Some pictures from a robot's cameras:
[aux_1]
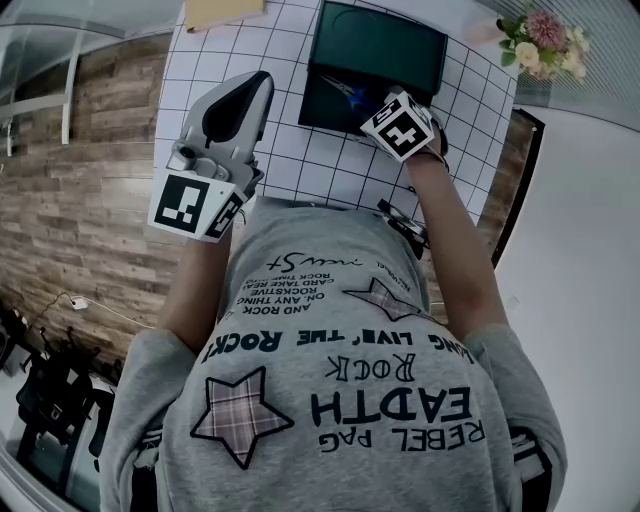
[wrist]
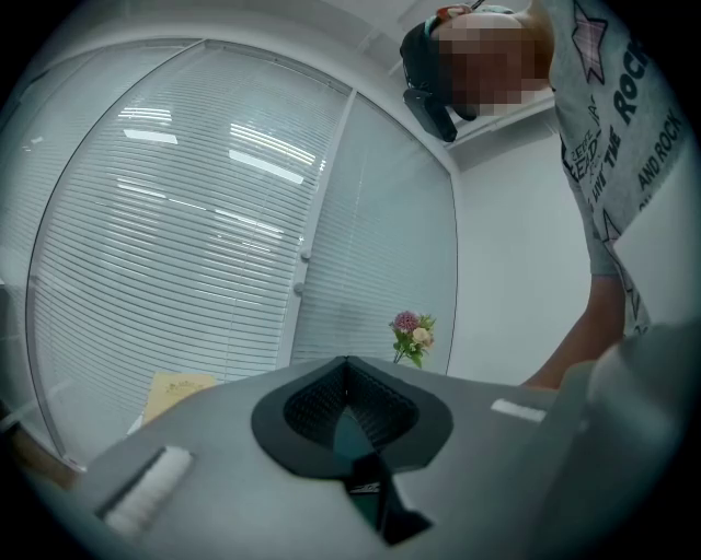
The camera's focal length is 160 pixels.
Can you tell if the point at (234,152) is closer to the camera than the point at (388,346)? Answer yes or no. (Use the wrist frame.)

yes

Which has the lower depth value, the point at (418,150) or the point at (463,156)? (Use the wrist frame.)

the point at (418,150)

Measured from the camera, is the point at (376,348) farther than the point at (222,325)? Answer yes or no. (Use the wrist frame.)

yes

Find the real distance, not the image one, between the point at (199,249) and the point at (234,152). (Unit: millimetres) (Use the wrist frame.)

roughly 358 mm

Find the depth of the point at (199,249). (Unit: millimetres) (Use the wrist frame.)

roughly 375 mm

